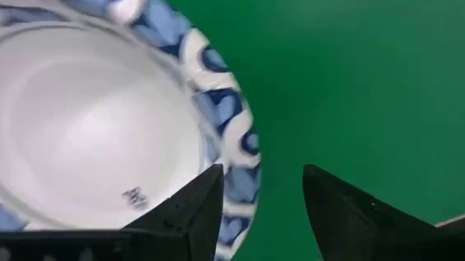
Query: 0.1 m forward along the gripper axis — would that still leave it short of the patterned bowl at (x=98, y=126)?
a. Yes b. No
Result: b
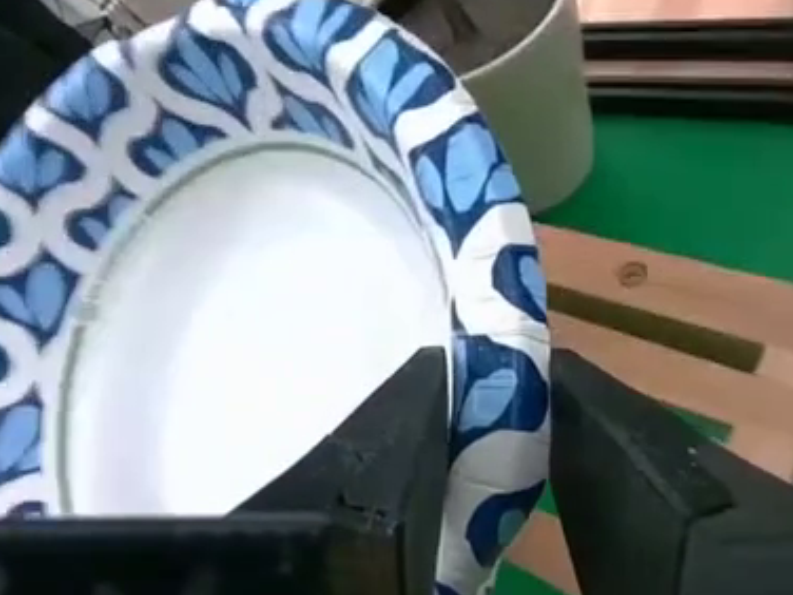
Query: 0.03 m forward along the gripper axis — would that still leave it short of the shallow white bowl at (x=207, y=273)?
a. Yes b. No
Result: a
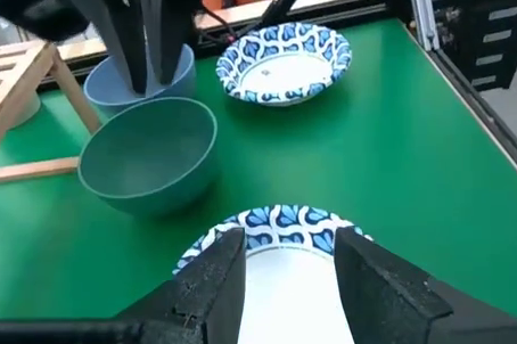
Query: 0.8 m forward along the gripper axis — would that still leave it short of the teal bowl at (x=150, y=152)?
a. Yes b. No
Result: b
